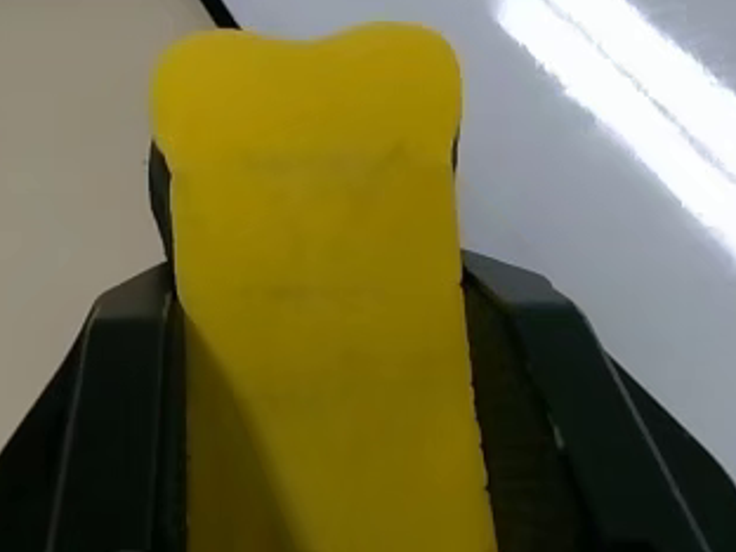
Query: how about the spot at (263, 222), is it farther than 1.5 in from the camera
Result: yes
Query: More than 5.7 in between the camera and the eraser at (324, 355)?
Result: no
Query: Compute the depth of the spot at (81, 498) in camera coordinates.
Result: The camera sees the spot at (81, 498) at a depth of 2.5 in.
